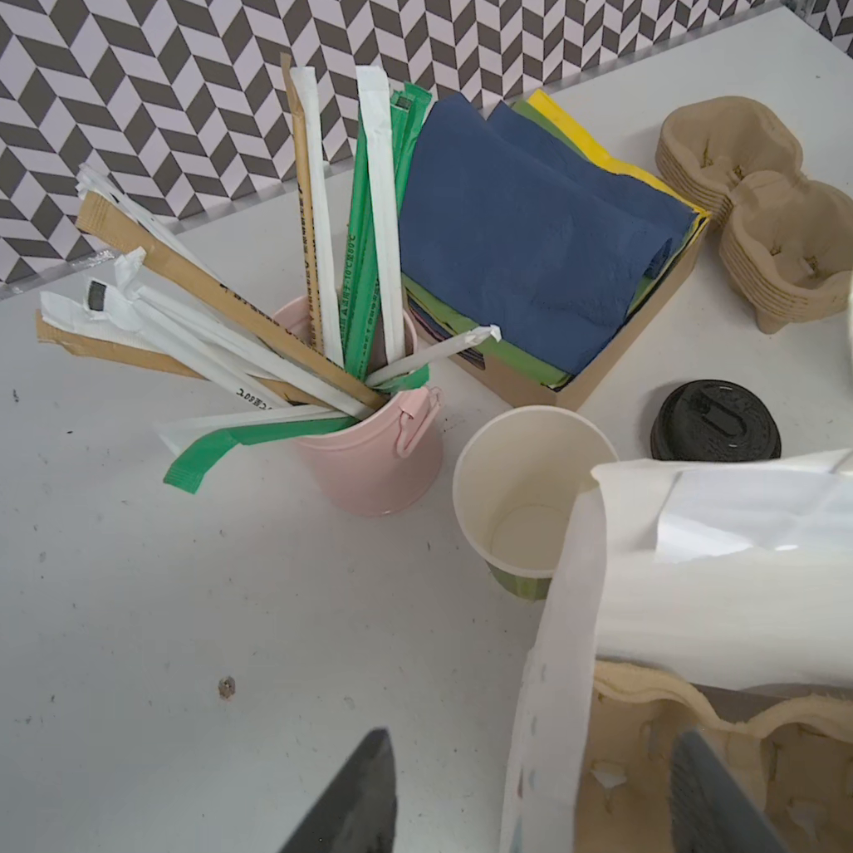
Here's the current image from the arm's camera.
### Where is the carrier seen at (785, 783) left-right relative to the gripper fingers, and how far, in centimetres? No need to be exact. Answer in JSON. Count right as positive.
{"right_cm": 14}

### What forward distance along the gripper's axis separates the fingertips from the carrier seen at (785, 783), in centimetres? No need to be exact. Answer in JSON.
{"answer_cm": 12}

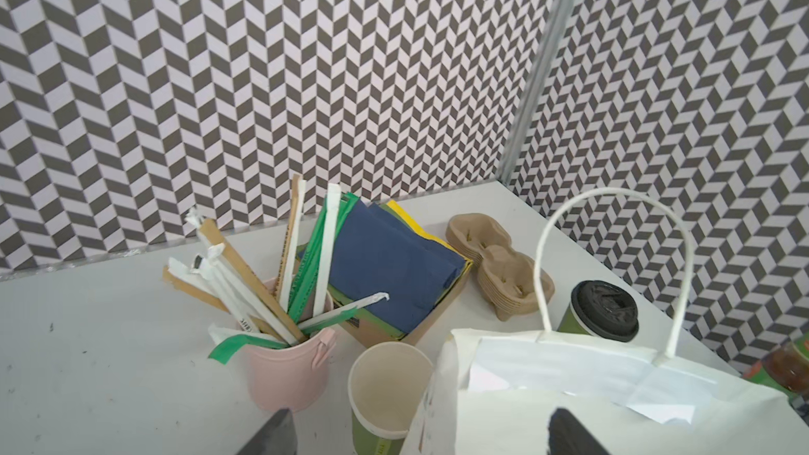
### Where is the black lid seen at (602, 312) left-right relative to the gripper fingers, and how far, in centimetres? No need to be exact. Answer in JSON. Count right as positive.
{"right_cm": 25}

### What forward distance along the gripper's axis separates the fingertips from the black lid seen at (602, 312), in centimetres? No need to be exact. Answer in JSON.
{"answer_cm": 29}

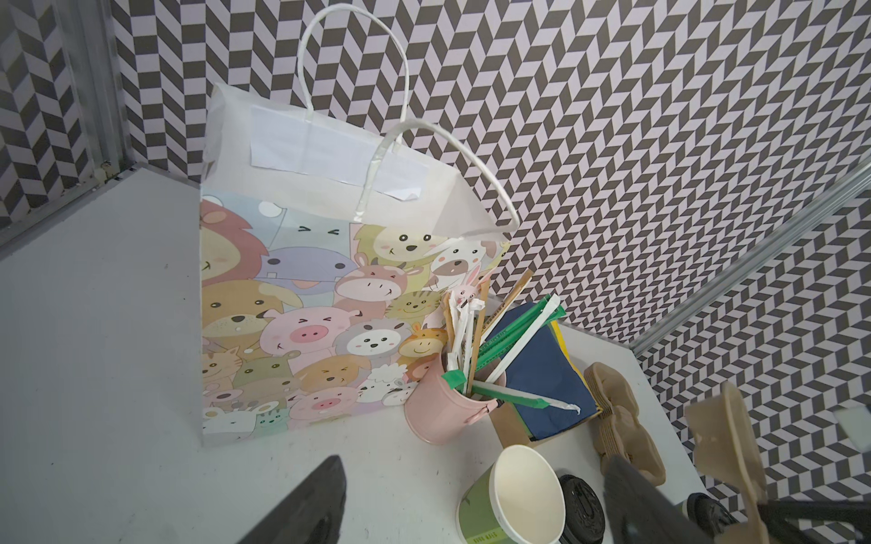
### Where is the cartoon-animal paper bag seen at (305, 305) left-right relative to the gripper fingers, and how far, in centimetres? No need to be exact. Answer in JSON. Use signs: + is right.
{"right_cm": -11}

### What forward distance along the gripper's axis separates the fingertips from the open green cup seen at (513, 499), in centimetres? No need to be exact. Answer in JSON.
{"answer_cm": 15}

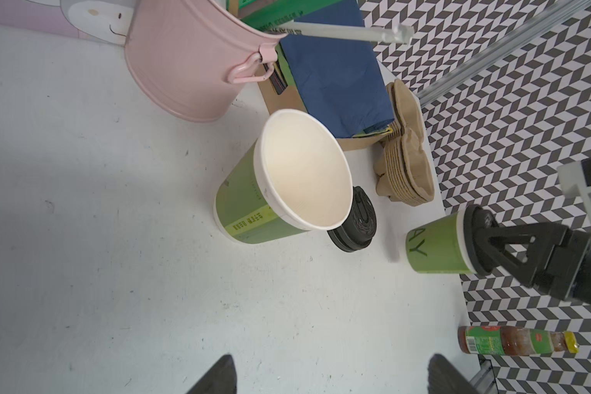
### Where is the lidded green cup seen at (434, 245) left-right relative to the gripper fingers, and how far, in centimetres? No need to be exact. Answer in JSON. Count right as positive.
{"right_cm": 16}

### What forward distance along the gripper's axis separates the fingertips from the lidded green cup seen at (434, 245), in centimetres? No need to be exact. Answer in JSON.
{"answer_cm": 26}

